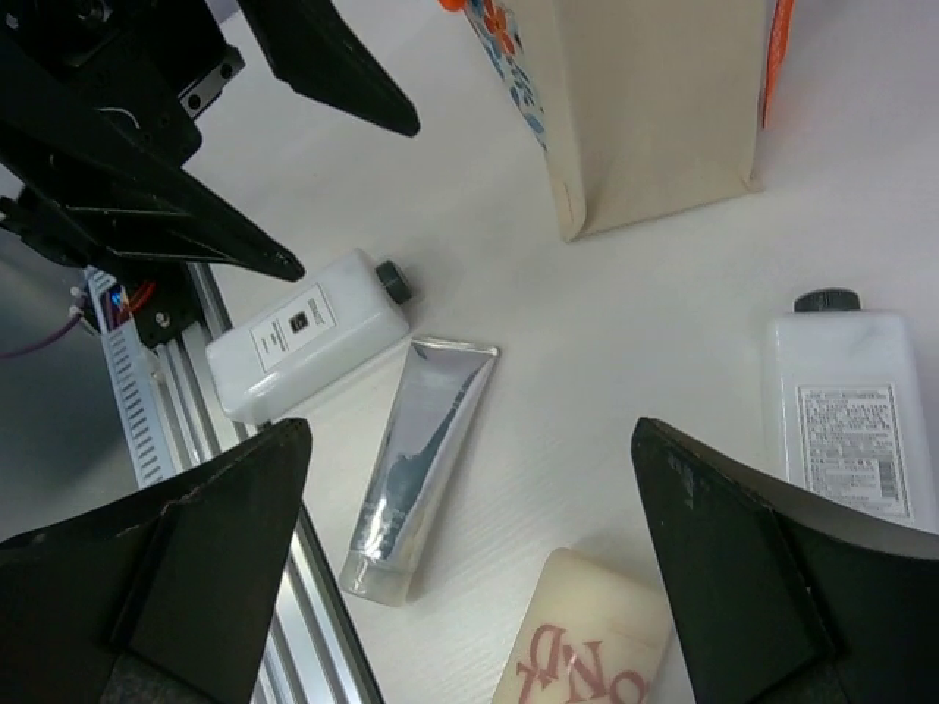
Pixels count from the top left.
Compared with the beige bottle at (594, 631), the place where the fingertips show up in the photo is higher.
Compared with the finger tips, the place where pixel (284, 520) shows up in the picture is lower.
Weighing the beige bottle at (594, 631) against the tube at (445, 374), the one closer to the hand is the beige bottle.
